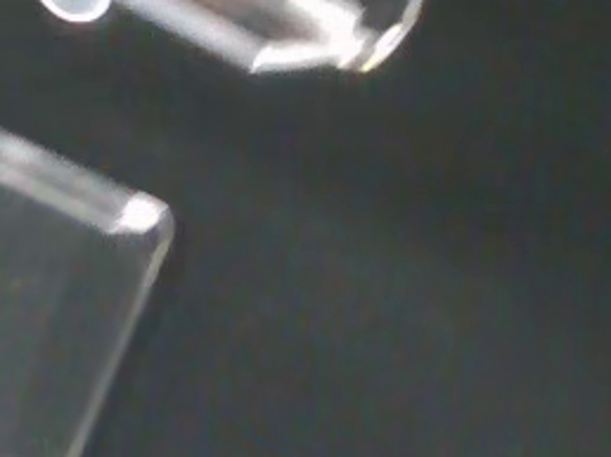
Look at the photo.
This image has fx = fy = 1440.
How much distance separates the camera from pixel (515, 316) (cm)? around 38.4 centimetres
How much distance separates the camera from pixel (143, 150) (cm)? around 36.3 centimetres
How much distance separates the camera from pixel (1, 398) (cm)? around 32.0 centimetres
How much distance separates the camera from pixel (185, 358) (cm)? around 34.1 centimetres
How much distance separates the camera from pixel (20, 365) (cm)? around 32.5 centimetres
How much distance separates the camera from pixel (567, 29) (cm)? around 43.9 centimetres
